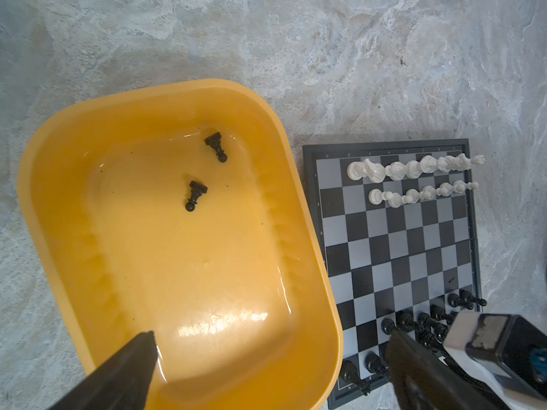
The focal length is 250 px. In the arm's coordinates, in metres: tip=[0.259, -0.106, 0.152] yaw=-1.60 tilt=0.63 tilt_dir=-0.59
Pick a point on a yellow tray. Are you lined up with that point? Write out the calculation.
Yellow tray: pixel (214, 276)
Going straight down, the gripper lands at: (211, 270)
Offset right in the image ≈ 0.002 m
Offset up in the image ≈ -0.005 m
Image right, in the arm's axes = (cos(yaw), sin(yaw)) = (cos(-1.60), sin(-1.60)) = (-0.029, -1.000)
Image up, in the arm's axes = (-sin(yaw), cos(yaw)) = (1.000, -0.029)
Move = offset right × image right + offset up × image up = 0.002 × (-0.029, -1.000) + (-0.005) × (1.000, -0.029) = (-0.005, -0.002) m
New position = tip + move = (0.259, -0.106) + (-0.005, -0.002) = (0.254, -0.108) m
Distance to move = √((-0.005)² + (-0.002)²) = 0.005 m
Lined up (within 0.02 m)? 0.005 < 0.02, so yes
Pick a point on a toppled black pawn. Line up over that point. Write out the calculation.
Toppled black pawn: pixel (214, 139)
Going straight down, the gripper lands at: (211, 270)
Offset right in the image ≈ -0.001 m
Offset up in the image ≈ 0.111 m
Image right, in the arm's axes = (cos(yaw), sin(yaw)) = (cos(-1.60), sin(-1.60)) = (-0.029, -1.000)
Image up, in the arm's axes = (-sin(yaw), cos(yaw)) = (1.000, -0.029)
Move = offset right × image right + offset up × image up = -0.001 × (-0.029, -1.000) + 0.111 × (1.000, -0.029) = (0.111, -0.002) m
New position = tip + move = (0.259, -0.106) + (0.111, -0.002) = (0.370, -0.108) m
Distance to move = √(0.111² + (-0.002)²) = 0.111 m
Lined up before the move (within 0.02 m)? 0.111 ≥ 0.02, so no
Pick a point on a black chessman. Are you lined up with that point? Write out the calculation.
Black chessman: pixel (349, 372)
Going straight down, the gripper lands at: (211, 270)
Offset right in the image ≈ 0.136 m
Offset up in the image ≈ -0.102 m
Image right, in the arm's axes = (cos(yaw), sin(yaw)) = (cos(-1.60), sin(-1.60)) = (-0.029, -1.000)
Image up, in the arm's axes = (-sin(yaw), cos(yaw)) = (1.000, -0.029)
Move = offset right × image right + offset up × image up = 0.136 × (-0.029, -1.000) + (-0.102) × (1.000, -0.029) = (-0.106, -0.133) m
New position = tip + move = (0.259, -0.106) + (-0.106, -0.133) = (0.153, -0.239) m
Distance to move = √((-0.106)² + (-0.133)²) = 0.170 m
Lined up (within 0.02 m)? 0.170 ≥ 0.02, so no
